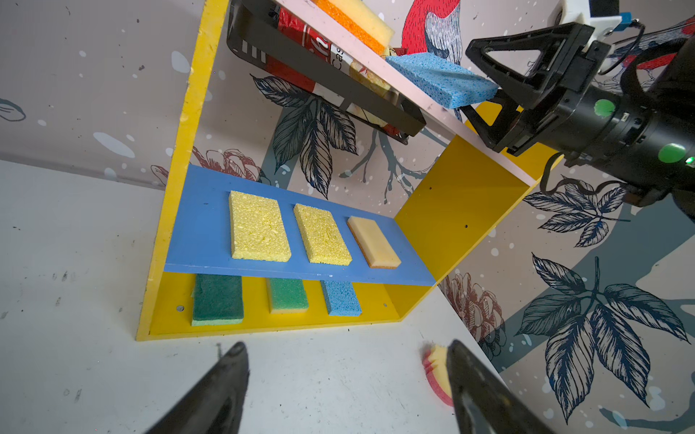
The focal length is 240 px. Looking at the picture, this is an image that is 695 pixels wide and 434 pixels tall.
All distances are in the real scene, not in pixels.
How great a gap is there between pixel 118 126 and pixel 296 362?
0.529 m

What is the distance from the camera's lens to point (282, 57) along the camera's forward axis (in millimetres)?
362

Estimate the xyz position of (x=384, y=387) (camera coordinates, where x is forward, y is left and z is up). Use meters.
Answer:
(0.453, -0.071, -0.304)

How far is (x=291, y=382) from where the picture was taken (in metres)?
0.377

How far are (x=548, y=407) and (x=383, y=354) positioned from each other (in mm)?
494

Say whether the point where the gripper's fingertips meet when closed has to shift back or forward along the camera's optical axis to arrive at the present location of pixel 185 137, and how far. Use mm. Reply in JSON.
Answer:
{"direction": "forward", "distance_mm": 97}

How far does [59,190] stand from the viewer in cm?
40.9

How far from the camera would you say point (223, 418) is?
79 millimetres

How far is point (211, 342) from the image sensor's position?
0.361 m

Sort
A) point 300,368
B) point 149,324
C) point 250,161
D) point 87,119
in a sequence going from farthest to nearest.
point 250,161 > point 87,119 > point 300,368 > point 149,324

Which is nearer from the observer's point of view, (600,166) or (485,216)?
(600,166)

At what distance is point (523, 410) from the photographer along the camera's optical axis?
6.3 centimetres

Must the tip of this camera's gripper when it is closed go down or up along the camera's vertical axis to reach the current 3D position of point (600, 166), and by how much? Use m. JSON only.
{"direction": "up", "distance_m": 0.091}

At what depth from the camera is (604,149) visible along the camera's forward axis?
21.6 cm

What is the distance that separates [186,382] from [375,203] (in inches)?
27.21

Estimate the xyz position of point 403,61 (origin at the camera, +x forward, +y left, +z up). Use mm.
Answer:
(301, -71, 174)

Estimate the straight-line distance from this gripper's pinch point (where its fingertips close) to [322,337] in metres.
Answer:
0.408

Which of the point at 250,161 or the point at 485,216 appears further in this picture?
the point at 250,161

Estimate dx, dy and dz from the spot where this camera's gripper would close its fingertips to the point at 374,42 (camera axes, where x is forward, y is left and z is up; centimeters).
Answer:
(11.6, -2.4, 18.8)

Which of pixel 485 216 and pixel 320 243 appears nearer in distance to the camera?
pixel 320 243

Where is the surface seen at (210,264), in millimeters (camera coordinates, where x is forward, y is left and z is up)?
(287, 160, -57)

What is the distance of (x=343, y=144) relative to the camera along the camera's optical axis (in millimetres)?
692

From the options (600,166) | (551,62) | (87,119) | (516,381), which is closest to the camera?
(551,62)

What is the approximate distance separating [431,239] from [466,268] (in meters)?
0.367

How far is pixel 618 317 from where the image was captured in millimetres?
548

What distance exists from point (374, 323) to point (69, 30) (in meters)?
0.721

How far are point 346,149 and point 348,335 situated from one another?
456mm
